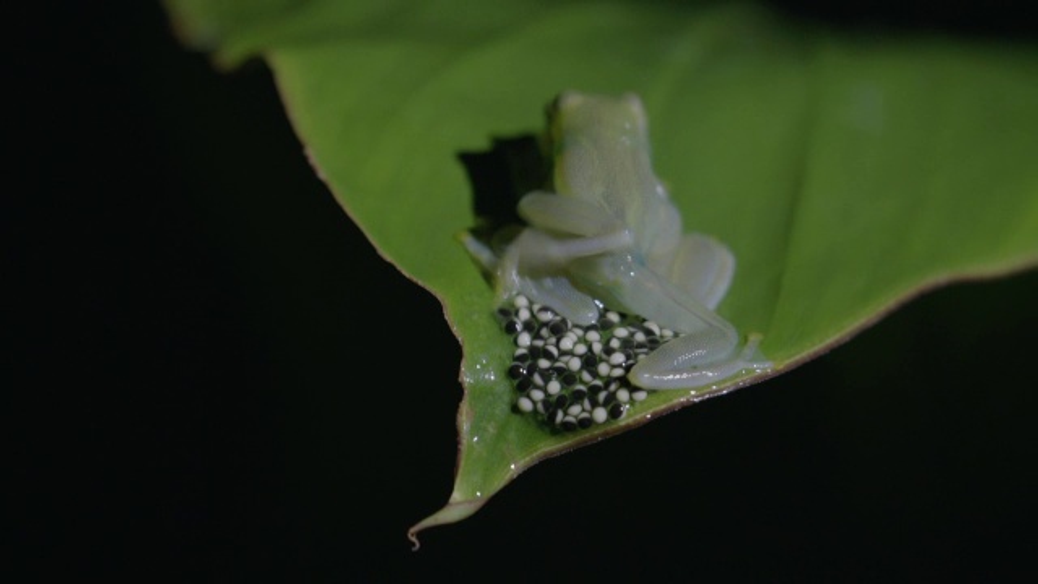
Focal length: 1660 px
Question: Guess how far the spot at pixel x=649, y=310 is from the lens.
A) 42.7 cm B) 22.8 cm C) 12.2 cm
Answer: C

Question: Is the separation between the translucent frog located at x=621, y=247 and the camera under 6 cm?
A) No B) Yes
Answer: A

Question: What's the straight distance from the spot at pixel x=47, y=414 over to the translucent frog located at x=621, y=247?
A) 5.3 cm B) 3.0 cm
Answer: A

